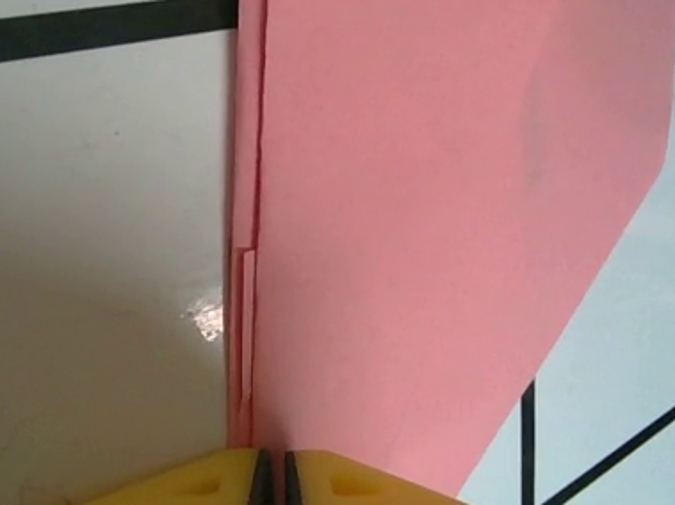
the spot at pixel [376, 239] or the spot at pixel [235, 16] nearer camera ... spot at pixel [235, 16]
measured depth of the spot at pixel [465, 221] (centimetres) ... 11.0
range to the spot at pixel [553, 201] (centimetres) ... 12.4
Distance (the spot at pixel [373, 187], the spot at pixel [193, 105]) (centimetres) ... 2.9
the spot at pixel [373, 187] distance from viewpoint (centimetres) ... 9.6
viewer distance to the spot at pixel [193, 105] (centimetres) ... 7.7
